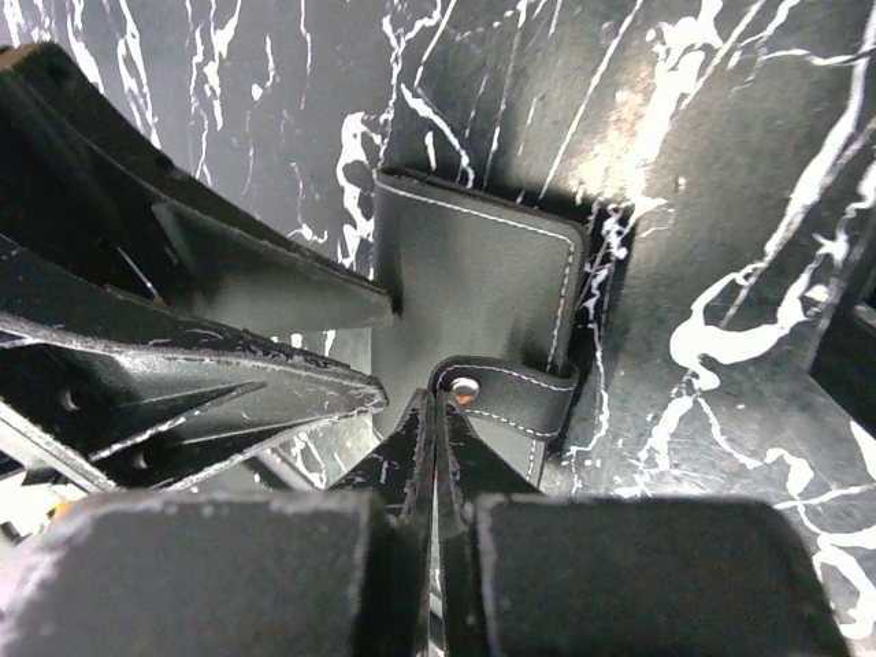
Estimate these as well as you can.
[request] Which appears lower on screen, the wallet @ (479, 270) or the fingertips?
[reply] the fingertips
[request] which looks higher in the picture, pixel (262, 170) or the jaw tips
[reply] pixel (262, 170)
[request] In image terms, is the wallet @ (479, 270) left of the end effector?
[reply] no
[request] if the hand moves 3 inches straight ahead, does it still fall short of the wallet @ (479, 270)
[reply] no
